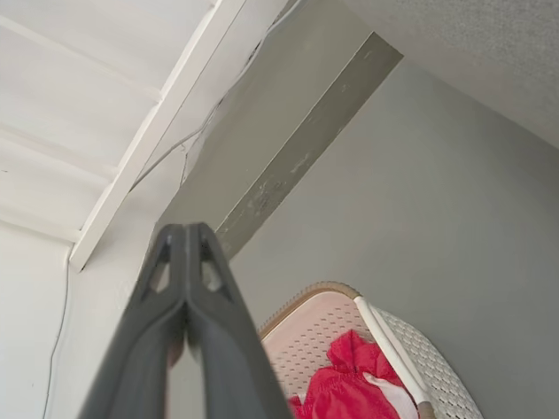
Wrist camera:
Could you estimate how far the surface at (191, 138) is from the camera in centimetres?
Approx. 107.4 centimeters

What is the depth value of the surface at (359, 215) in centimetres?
Approx. 67.4 centimeters

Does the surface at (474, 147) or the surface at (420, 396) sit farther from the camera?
The surface at (474, 147)

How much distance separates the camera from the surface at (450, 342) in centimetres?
Approx. 51.9 centimeters

